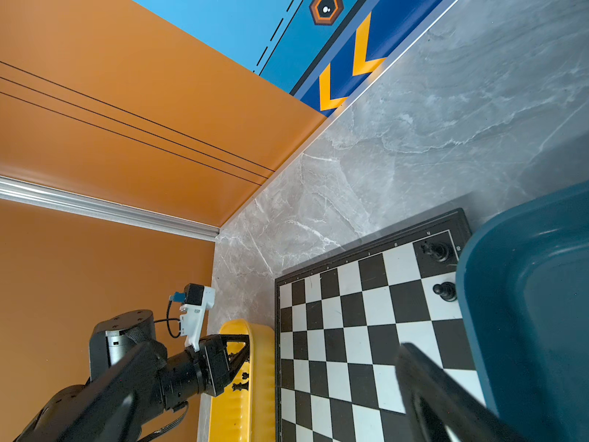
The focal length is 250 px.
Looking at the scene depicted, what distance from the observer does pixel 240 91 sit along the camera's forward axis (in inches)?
17.54

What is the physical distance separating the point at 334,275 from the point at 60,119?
23.96 inches

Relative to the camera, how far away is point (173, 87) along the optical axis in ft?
1.404

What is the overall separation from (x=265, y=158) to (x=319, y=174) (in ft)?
0.657

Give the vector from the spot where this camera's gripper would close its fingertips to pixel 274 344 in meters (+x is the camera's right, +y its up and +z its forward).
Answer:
(-0.026, -0.147, 0.327)

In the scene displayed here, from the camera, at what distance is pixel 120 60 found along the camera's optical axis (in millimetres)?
379

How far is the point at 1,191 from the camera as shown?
59.5cm

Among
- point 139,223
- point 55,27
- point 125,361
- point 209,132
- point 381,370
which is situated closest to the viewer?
point 125,361

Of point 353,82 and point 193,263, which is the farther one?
point 193,263

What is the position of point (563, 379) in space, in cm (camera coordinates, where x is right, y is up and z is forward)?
(17.6, -9.7, 18.2)

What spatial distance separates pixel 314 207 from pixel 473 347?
0.307 metres

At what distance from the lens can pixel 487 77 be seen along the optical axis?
0.869ft

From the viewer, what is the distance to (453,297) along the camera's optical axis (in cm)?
22.4

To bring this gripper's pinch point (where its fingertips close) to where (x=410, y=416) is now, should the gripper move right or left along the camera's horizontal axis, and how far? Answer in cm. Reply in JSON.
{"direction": "right", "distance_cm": 4.9}

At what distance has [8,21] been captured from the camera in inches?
12.49

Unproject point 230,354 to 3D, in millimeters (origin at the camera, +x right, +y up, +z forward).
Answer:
(-113, -216, 427)

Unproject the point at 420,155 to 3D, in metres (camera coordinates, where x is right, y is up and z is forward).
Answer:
(0.148, 0.073, 0.306)

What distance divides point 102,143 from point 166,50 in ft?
0.968

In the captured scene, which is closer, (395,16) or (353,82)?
(395,16)

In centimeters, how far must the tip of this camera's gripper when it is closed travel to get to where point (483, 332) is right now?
15.6

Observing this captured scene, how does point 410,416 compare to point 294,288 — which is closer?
point 410,416

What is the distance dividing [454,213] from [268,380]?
34.2 centimetres

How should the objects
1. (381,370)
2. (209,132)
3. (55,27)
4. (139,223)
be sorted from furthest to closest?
1. (139,223)
2. (209,132)
3. (55,27)
4. (381,370)

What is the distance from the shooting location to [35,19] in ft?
1.046

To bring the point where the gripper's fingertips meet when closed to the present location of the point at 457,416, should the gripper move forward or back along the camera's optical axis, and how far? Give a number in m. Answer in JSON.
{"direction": "back", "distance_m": 0.027}

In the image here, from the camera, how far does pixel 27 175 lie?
0.595m

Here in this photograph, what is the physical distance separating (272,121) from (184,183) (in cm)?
32.1
